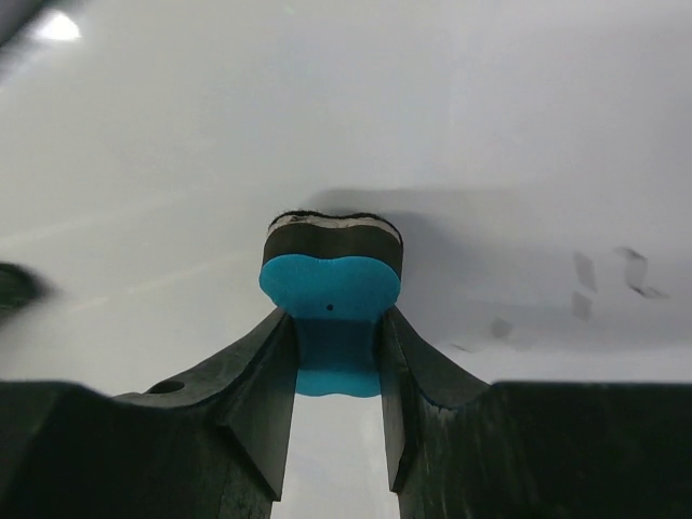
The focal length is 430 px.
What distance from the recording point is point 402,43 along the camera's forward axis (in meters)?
0.107

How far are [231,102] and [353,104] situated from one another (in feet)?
0.117

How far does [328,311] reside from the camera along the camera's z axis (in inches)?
4.45

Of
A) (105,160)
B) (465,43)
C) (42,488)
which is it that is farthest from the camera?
(105,160)

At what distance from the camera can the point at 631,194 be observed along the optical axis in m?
0.125

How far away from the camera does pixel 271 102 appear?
0.124 meters

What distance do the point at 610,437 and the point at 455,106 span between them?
0.328ft

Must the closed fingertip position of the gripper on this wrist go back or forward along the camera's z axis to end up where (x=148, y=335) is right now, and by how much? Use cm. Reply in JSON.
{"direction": "forward", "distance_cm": 2.7}

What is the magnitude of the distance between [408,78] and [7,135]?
0.125 meters

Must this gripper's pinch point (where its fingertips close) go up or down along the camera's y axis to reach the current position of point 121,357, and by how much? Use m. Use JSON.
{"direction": "down", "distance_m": 0.025}

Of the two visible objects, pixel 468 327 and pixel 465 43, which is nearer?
pixel 465 43

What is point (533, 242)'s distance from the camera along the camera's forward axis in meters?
0.139

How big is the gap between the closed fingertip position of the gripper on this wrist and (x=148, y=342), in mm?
88

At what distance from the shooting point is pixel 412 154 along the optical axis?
127 millimetres

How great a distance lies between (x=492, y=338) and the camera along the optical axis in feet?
0.544

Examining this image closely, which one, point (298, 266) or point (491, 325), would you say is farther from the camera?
point (491, 325)

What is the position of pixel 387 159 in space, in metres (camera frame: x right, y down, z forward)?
(0.010, -0.030, 0.130)

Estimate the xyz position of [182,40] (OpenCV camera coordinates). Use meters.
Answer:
(-0.047, -0.059, 0.115)

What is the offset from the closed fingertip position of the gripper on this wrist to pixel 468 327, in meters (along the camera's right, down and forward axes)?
(0.049, 0.008, 0.014)

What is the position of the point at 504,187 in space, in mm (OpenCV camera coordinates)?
(45, -21, 128)

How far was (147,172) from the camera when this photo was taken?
137 millimetres

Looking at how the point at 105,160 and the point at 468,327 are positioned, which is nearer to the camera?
the point at 105,160

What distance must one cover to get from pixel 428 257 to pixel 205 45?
0.094 metres

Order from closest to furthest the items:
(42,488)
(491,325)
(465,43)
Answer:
(42,488)
(465,43)
(491,325)

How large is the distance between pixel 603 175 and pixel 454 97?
0.050m

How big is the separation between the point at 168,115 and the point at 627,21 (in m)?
0.125

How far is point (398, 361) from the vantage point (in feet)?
0.302
